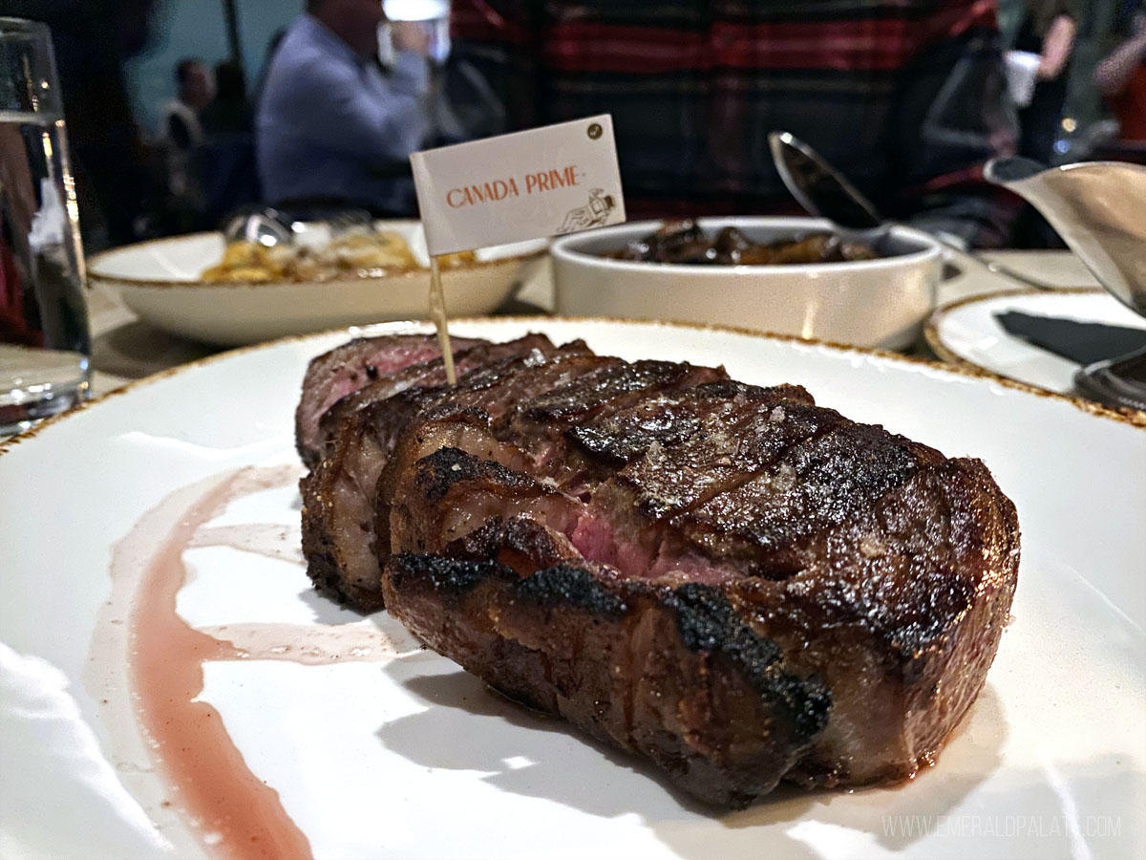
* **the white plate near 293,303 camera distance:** 47 centimeters
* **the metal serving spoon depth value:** 57 centimeters
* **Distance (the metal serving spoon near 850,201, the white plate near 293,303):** 28 centimeters
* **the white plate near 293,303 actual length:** 18 centimeters
